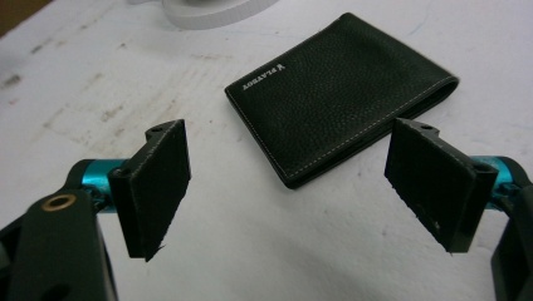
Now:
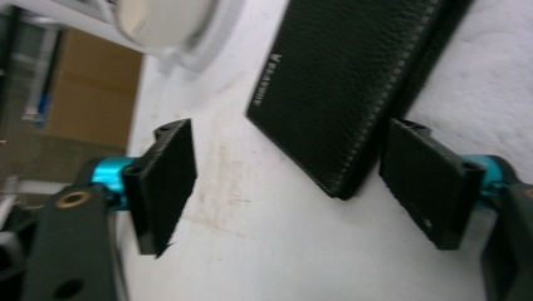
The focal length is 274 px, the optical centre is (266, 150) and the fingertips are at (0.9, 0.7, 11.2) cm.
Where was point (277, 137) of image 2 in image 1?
[254, 122]
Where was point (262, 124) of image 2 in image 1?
[241, 105]
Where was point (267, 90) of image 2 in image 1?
[258, 83]
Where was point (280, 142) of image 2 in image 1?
[256, 127]
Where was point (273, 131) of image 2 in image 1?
[252, 115]
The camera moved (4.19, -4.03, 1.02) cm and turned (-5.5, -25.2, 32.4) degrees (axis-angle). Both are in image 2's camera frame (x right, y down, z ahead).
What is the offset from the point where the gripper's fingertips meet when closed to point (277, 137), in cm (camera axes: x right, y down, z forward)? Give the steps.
Same point in image 1: (254, 122)
Lens distortion: small
With the camera's turn undone = (254, 122) rotated by (5.5, 25.2, -32.4) degrees = (351, 70)
Disparity in x = 351 - 277 = 74 px
Pixels from centre = 351 - 266 = 85 px
Depth = (focal length * move right - pixels from centre * move ahead) / disparity = (274 * 4.19 - 85 * 1.02) / 74 = (1148.06 - 86.7) / 74 = 1061.36 / 74 = 14.3 cm
Right of the camera = (x - centre x) * depth / focal length = (277 - 266) * 14.3 / 274 = 0.6 cm
Down from the camera = (y - centre y) * depth / focal length = (137 - 150) * 14.3 / 274 = -0.7 cm
Offset = (right, down, depth) - fingertips = (0.6, -0.7, 14.3) - (0.9, 0.7, 11.2) = (-0.3, -1.4, 3.1) cm
Between the fingers? no
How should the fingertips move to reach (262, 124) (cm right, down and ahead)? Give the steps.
Same point in image 1: (241, 105)
Lens distortion: small
With the camera's turn undone = (241, 105) rotated by (5.5, 25.2, -32.4) degrees = (329, 63)
Disparity in x = 329 - 262 = 67 px
Pixels from centre = 329 - 266 = 63 px
Depth = (focal length * move right - pixels from centre * move ahead) / disparity = (274 * 4.19 - 63 * 1.02) / 67 = (1148.06 - 64.26) / 67 = 1083.8 / 67 = 16.2 cm
Right of the camera = (x - centre x) * depth / focal length = (262 - 266) * 16.2 / 274 = -0.2 cm
Down from the camera = (y - centre y) * depth / focal length = (124 - 150) * 16.2 / 274 = -1.5 cm
Offset = (right, down, depth) - fingertips = (-0.2, -1.5, 16.2) - (0.9, 0.7, 11.2) = (-1.1, -2.2, 5.0) cm
Between the fingers? no
